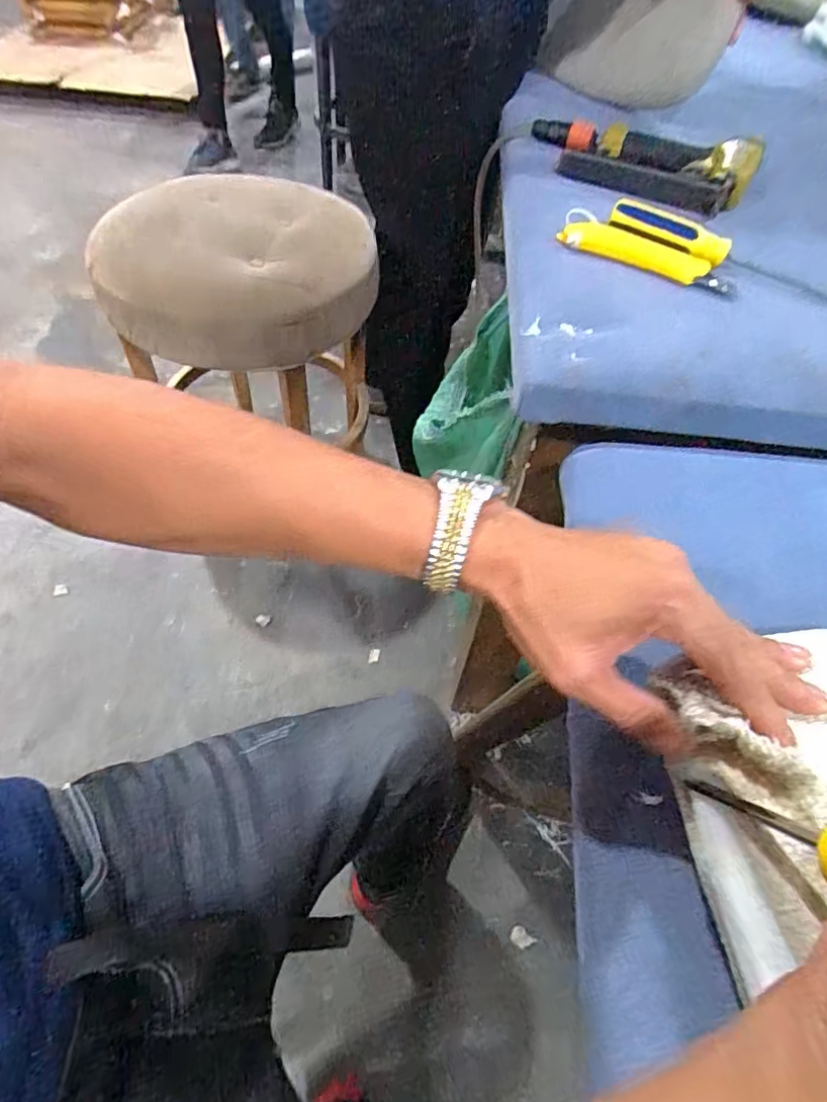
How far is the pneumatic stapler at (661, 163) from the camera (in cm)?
62.0
